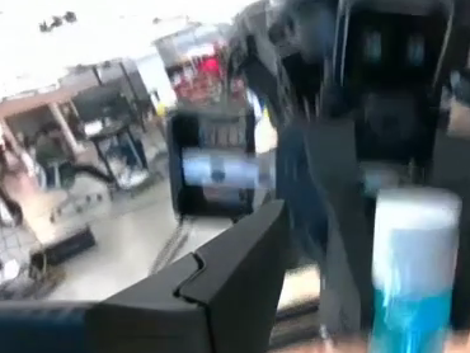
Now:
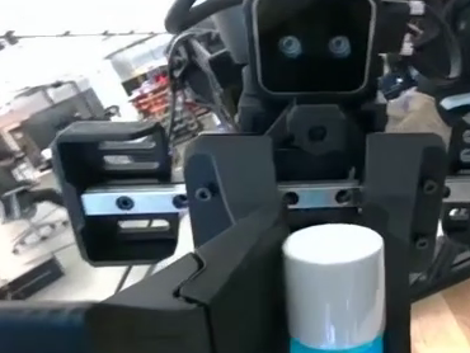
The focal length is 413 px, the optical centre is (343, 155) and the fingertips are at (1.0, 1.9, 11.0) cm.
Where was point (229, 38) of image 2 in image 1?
[305, 38]
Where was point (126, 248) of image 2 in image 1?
[211, 210]
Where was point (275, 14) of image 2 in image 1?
[362, 24]
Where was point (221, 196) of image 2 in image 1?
[308, 169]
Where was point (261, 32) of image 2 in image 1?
[349, 37]
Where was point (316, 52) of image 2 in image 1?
[394, 56]
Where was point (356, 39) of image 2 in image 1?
[428, 49]
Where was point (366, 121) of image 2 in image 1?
[431, 117]
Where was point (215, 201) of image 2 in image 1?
[301, 174]
